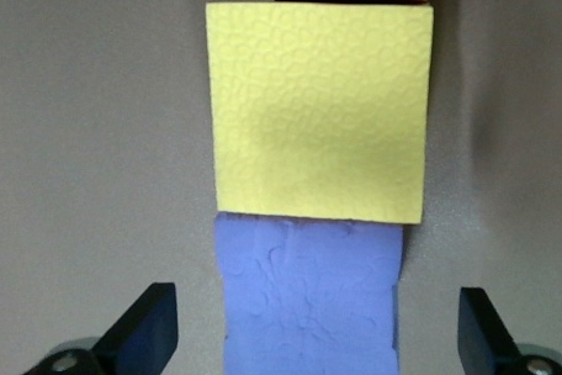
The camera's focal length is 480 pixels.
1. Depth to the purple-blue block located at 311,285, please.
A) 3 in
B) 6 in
B
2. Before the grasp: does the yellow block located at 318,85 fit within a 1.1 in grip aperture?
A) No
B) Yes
A
